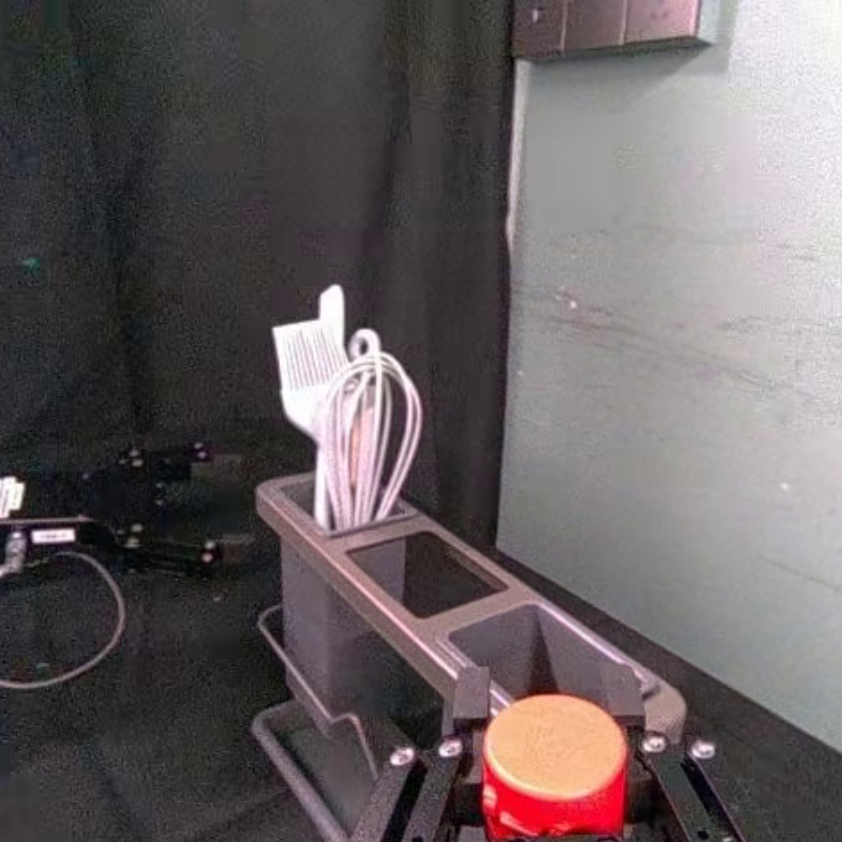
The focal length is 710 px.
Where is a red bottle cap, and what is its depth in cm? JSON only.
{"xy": [552, 765], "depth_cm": 12.0}
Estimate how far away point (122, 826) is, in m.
0.353
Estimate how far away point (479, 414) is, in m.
1.026
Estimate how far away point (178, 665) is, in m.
0.462
